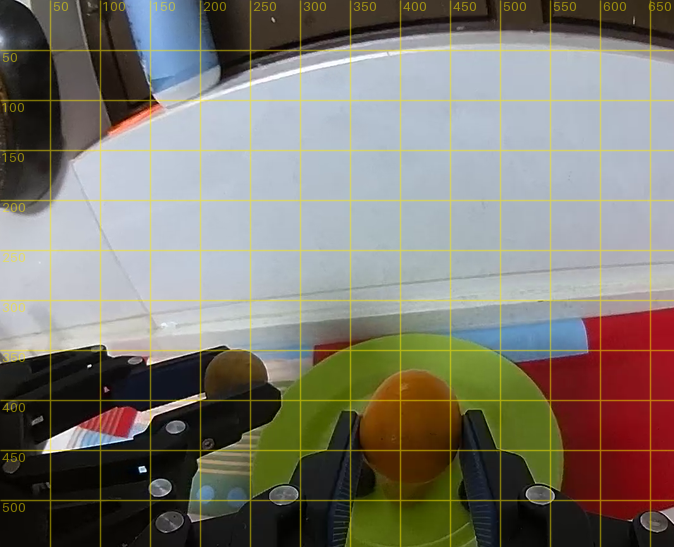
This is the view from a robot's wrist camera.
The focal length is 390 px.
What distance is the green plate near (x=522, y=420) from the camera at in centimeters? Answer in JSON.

{"value_cm": 23.4}

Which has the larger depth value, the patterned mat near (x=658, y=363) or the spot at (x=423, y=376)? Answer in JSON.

{"value": "patterned mat near (x=658, y=363)"}

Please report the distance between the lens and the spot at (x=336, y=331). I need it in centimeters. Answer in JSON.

{"value_cm": 34.2}

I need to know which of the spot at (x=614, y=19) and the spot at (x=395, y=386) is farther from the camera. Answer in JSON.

{"value": "spot at (x=614, y=19)"}

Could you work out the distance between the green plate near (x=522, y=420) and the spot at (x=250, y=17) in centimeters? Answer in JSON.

{"value_cm": 37.9}

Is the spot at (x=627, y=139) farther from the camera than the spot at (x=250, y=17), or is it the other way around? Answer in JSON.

{"value": "spot at (x=250, y=17)"}

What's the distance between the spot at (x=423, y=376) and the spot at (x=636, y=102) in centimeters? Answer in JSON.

{"value_cm": 24.9}

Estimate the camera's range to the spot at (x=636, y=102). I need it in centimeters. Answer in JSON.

{"value_cm": 19.3}

